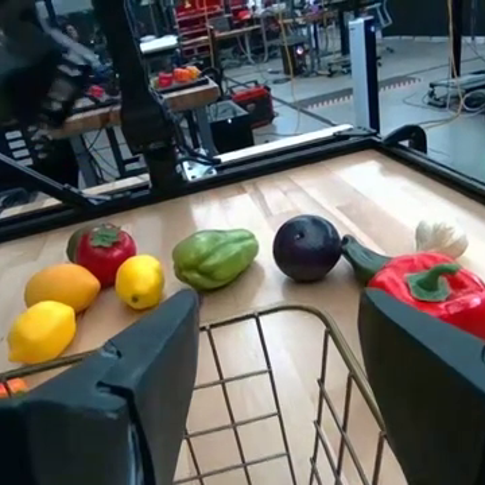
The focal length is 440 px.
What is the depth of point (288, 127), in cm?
386.3
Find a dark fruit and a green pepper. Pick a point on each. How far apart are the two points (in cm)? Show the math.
Dark fruit: at (307, 244), depth ≈ 42.4 cm
Green pepper: at (214, 255), depth ≈ 44.2 cm
Difference across the image ≈ 9.2 cm
Depth difference = 44.2 − 42.4 = 1.8 cm
Total distance = √(difference across the image² + depth difference²) = √(9.2² + 1.8²) = 9.4 cm
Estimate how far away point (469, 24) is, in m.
4.230
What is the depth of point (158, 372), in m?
0.070
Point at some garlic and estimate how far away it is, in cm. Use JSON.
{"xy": [439, 235], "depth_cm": 41.3}
